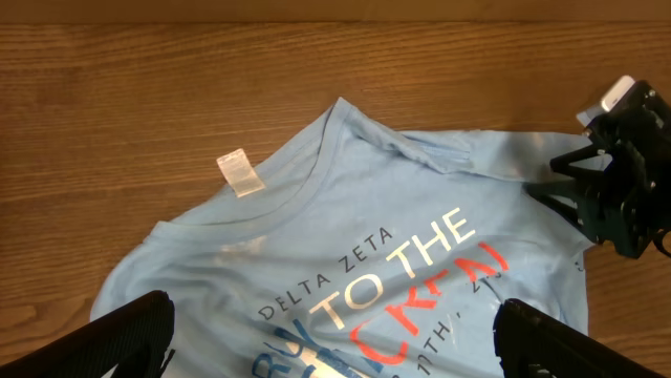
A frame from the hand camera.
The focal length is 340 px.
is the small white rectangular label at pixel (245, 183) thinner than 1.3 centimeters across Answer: no
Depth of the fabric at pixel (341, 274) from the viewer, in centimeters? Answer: approximately 31.9 centimeters
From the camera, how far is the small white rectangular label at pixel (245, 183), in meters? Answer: approximately 0.321 meters
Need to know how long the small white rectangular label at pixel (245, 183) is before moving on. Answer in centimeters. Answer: approximately 4.4 centimeters
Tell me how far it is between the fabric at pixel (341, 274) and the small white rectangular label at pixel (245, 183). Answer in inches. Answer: approximately 4.9 inches
